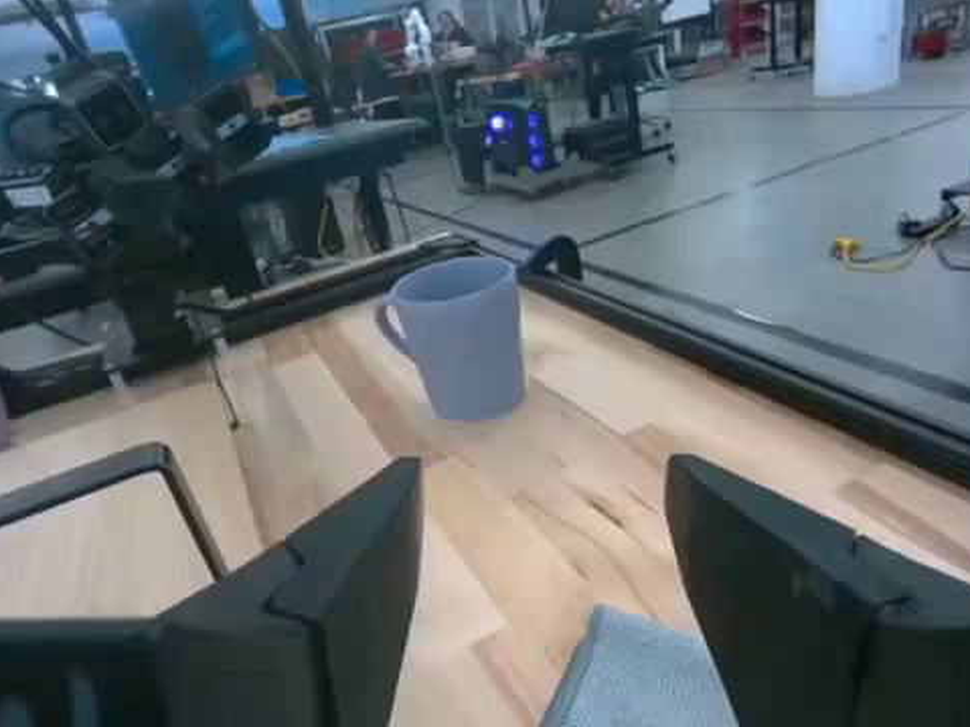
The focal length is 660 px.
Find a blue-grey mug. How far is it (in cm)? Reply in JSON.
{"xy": [446, 318], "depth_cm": 43.6}
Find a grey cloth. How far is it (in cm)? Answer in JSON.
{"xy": [638, 683], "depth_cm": 24.7}
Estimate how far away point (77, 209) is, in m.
0.531
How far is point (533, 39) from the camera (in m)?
4.832
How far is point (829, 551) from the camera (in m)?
0.069
